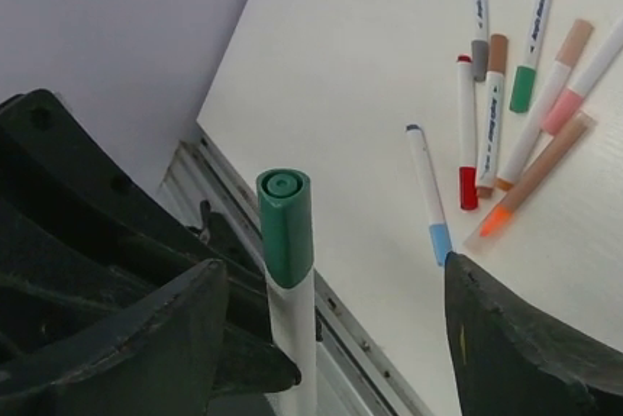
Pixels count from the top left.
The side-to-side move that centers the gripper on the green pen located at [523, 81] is 12 cm to the right.
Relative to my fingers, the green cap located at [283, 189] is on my left.
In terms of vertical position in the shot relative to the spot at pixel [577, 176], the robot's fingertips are further down.
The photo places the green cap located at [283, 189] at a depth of 13 cm.
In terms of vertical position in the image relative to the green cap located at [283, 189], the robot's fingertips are further down.
